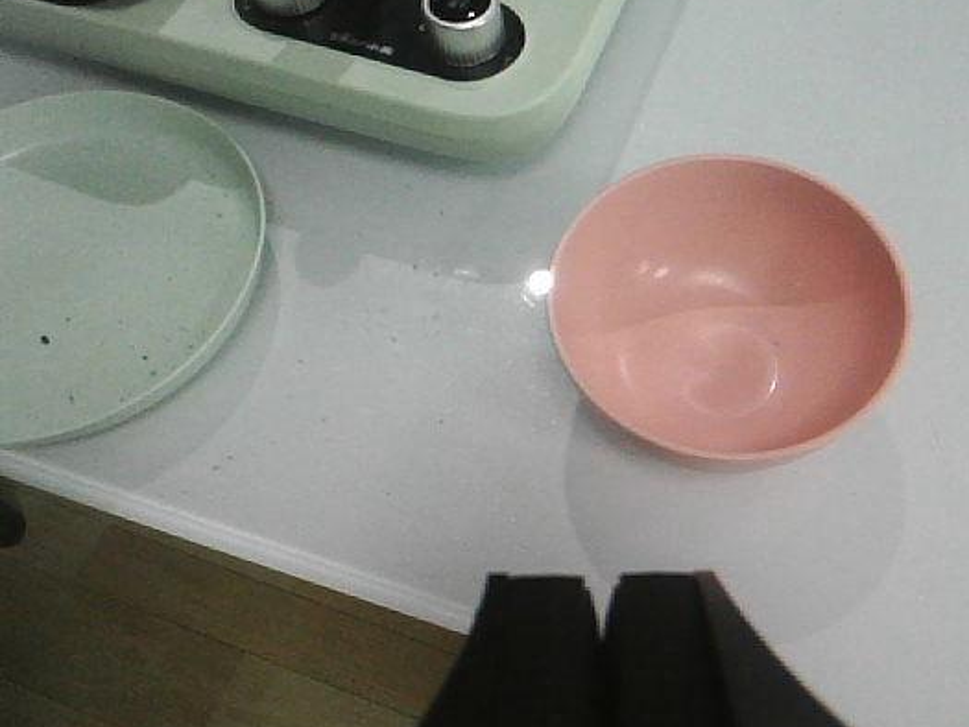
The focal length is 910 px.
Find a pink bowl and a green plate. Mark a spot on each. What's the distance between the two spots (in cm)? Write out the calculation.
Pink bowl: at (728, 297), depth ≈ 39.1 cm
Green plate: at (133, 214), depth ≈ 42.3 cm
Offset across the image ≈ 27.3 cm
Depth offset = 42.3 − 39.1 = 3.2 cm
Distance = √(offset across the image² + depth offset²) = √(27.3² + 3.2²) = 27.5 cm
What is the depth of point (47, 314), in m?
0.399
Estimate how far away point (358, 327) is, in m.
0.401
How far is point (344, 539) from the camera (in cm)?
35.8
